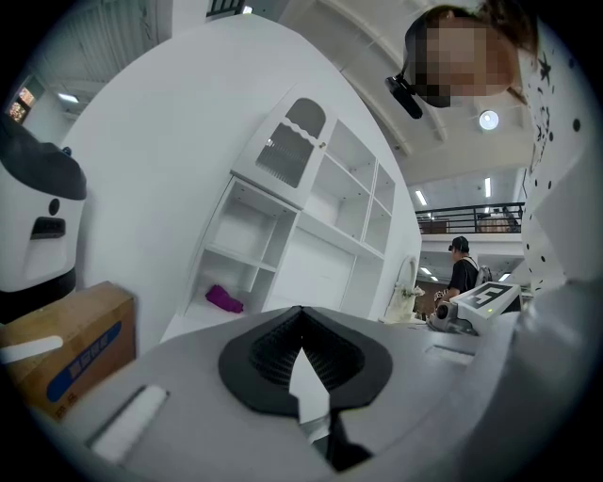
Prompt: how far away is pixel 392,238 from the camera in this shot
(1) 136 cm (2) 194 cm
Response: (1)

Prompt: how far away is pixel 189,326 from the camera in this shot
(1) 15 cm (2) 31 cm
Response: (2)

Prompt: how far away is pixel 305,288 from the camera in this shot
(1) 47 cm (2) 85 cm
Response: (2)

